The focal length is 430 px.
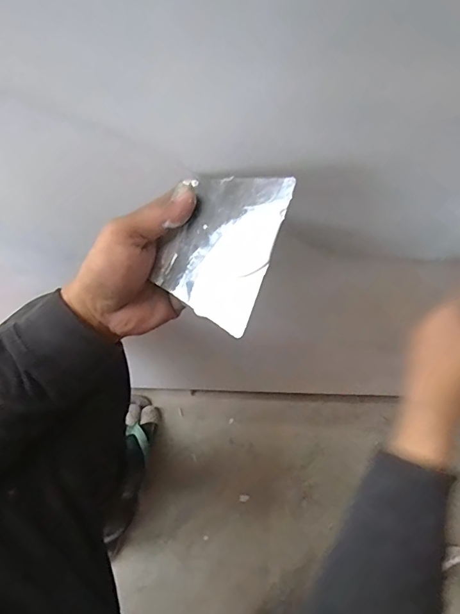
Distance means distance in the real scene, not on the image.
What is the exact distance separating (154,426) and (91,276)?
547 millimetres

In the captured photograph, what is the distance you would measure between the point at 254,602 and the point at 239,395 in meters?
0.34

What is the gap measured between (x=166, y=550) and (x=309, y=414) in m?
0.34

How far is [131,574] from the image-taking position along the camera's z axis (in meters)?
0.72

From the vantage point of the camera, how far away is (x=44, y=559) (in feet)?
1.42

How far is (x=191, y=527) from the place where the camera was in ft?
2.46

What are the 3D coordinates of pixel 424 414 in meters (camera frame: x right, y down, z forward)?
(0.142, 0.078, 0.314)

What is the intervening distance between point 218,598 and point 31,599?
0.39 m

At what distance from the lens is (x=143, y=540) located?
0.74m

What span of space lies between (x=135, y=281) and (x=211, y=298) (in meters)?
0.06

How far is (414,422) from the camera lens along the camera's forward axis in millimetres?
318

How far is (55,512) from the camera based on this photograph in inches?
18.01

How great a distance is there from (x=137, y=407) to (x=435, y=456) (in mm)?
591

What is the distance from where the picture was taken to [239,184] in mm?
312

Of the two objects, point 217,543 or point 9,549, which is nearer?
point 9,549

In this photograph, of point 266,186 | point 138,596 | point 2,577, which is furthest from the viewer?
point 138,596

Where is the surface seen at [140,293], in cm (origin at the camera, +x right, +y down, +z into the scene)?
(-7.0, -1.1, 33.6)

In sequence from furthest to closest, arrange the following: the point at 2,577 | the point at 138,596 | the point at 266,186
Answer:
the point at 138,596, the point at 2,577, the point at 266,186

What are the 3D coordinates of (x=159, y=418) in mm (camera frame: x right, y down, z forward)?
(-135, 212, 822)

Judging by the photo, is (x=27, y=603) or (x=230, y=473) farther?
(x=230, y=473)

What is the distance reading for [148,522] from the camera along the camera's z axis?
752mm

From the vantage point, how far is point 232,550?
0.73m

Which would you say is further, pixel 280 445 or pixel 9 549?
pixel 280 445
